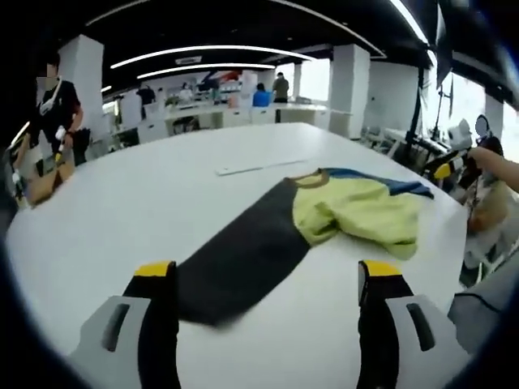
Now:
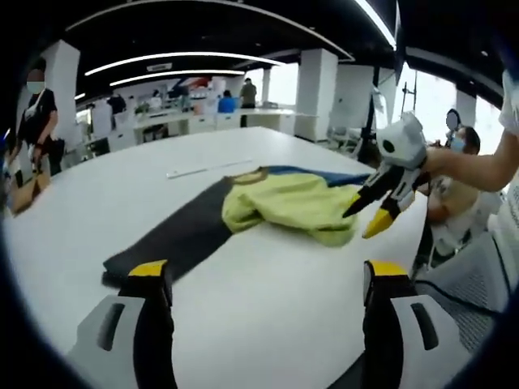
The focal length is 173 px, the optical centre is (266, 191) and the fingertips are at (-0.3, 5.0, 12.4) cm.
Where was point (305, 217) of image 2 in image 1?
[383, 230]
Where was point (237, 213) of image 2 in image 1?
[315, 224]
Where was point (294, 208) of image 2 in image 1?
[373, 220]
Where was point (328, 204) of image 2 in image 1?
[401, 215]
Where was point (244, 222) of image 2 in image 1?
[322, 234]
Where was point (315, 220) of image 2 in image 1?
[391, 232]
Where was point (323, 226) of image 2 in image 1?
[400, 239]
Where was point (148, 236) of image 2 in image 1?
[210, 245]
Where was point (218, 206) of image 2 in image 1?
[287, 212]
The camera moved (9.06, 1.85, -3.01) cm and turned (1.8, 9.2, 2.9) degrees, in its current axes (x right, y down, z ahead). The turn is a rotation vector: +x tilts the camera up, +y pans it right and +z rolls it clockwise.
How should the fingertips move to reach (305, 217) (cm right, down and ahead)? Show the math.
Match in image 1: (383, 230)
Lens distortion: too large to triangulate
Depth: about 30.1 cm
Right of the camera: about 7.0 cm
Down from the camera: about 4.7 cm
Offset = (right, down, depth) - fingertips = (7.0, 4.7, 30.1) - (-0.3, 5.0, 12.4) = (7.3, -0.3, 17.7) cm
Between the fingers? no
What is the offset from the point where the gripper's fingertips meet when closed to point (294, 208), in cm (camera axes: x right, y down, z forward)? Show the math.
Match in image 1: (373, 220)
Lens distortion: too large to triangulate
Depth: about 32.4 cm
Right of the camera = (x - centre x) * depth / focal length = (294 - 266) * 32.4 / 173 = 5.2 cm
Down from the camera = (y - centre y) * depth / focal length = (208 - 191) * 32.4 / 173 = 3.2 cm
Offset = (right, down, depth) - fingertips = (5.2, 3.2, 32.4) - (-0.3, 5.0, 12.4) = (5.5, -1.8, 20.0) cm
Between the fingers? no
